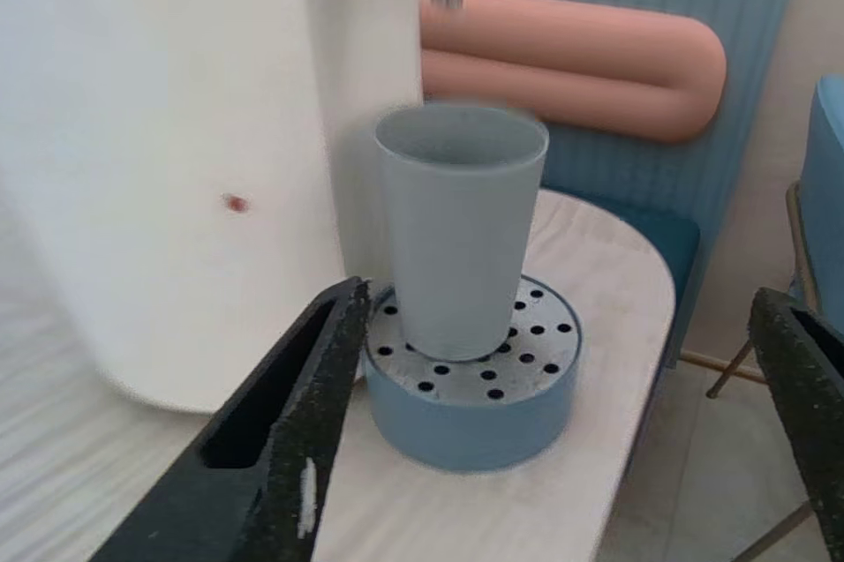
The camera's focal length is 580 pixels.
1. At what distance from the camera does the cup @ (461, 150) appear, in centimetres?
29.9
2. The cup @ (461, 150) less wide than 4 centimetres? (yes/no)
no
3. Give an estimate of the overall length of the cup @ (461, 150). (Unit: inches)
5.2
